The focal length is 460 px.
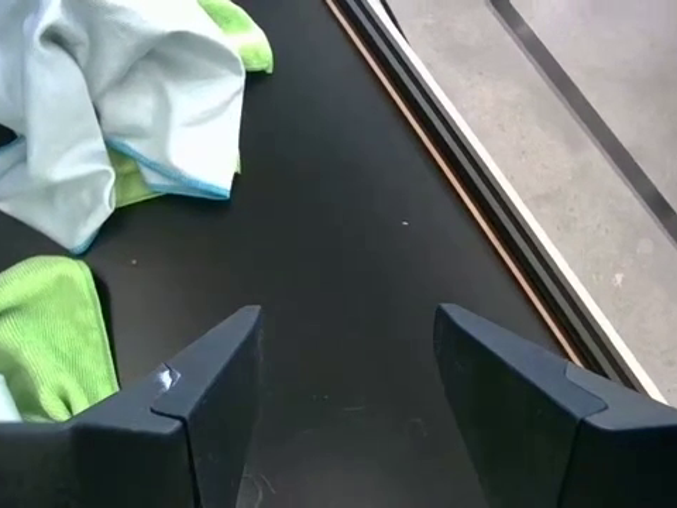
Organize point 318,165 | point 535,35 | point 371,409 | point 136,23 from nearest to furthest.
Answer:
point 136,23
point 371,409
point 318,165
point 535,35

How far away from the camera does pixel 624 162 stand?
1524mm

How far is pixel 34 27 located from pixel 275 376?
256 millimetres

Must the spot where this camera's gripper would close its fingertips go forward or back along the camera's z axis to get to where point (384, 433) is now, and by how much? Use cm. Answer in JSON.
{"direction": "forward", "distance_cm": 21.2}

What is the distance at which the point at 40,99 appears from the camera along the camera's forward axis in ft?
0.850

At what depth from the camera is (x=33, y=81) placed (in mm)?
252

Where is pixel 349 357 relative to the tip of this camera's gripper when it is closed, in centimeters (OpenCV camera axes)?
(0.2, 5.7, 22.6)

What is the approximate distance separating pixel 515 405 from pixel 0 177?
1.209 ft

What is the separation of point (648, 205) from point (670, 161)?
208 mm

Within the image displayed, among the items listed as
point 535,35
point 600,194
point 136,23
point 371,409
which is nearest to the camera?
point 136,23

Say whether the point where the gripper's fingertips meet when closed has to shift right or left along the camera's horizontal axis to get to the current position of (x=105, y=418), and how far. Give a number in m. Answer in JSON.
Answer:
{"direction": "left", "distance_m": 0.035}

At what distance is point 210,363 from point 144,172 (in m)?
0.309

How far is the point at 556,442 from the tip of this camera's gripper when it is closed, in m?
0.052

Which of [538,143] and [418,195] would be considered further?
[538,143]

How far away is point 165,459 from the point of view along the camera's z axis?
51mm

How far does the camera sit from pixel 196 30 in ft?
0.972

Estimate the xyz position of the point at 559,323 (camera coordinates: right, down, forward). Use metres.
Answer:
(0.172, 0.055, 0.366)

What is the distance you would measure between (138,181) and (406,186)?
217 millimetres

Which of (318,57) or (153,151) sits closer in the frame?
(153,151)

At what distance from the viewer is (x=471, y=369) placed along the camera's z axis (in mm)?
89

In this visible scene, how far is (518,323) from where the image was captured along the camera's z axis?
0.364 metres

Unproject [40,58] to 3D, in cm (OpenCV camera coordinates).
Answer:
(-16.9, -11.1, 25.0)

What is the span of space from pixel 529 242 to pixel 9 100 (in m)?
0.385

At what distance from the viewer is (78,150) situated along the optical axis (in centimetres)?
29.6

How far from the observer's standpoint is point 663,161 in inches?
61.05

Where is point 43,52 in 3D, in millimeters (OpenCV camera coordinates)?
(-167, -114, 250)

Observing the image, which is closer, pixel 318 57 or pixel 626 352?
pixel 626 352
